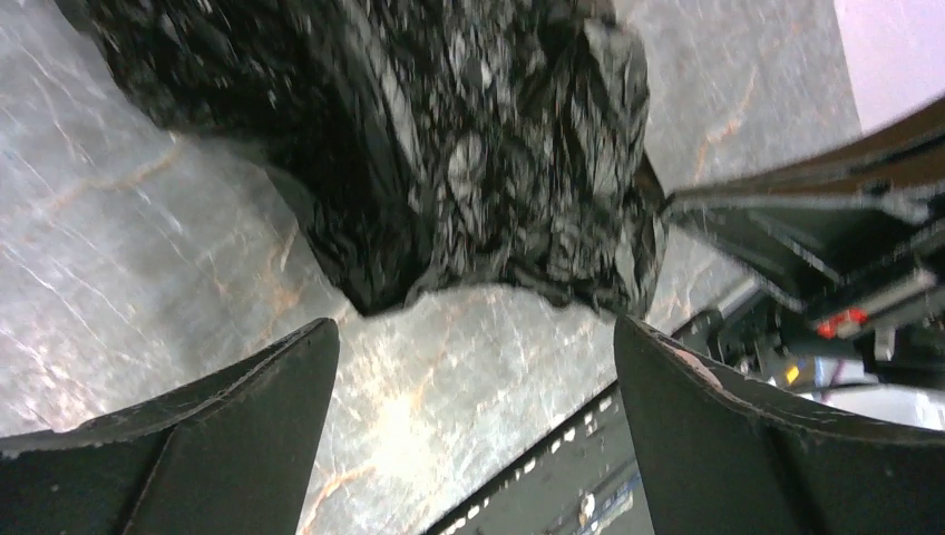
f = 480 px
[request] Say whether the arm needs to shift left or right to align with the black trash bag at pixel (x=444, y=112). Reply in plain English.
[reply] I'm going with left.
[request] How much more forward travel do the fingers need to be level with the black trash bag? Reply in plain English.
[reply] 7.3 cm ahead.
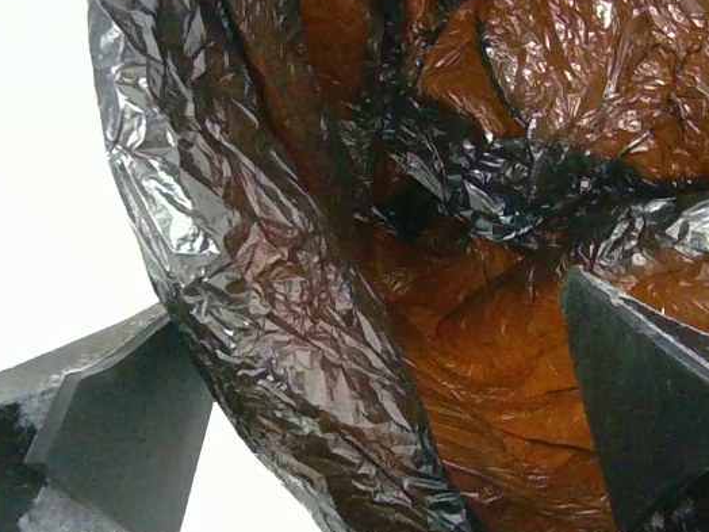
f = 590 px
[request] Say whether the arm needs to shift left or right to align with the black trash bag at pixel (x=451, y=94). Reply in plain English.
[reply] I'm going with right.
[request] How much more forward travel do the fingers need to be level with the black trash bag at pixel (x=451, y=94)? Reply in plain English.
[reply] 11.4 cm ahead.
